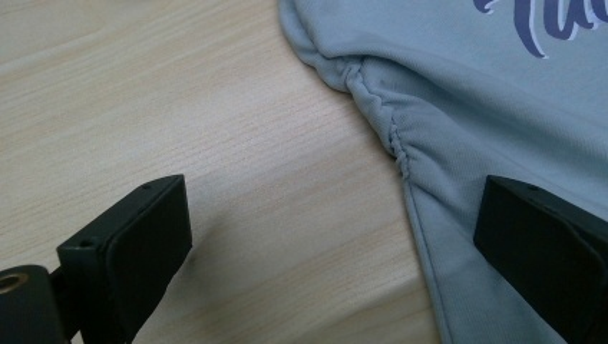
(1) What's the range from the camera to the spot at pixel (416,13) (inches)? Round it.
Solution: 5 in
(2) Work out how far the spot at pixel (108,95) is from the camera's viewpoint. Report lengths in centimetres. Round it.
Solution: 12 cm
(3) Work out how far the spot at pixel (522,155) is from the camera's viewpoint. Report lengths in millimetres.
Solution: 97 mm
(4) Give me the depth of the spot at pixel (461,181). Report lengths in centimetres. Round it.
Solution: 9 cm
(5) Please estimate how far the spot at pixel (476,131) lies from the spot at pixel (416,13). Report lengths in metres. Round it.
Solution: 0.05 m
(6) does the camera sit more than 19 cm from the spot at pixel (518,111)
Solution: No
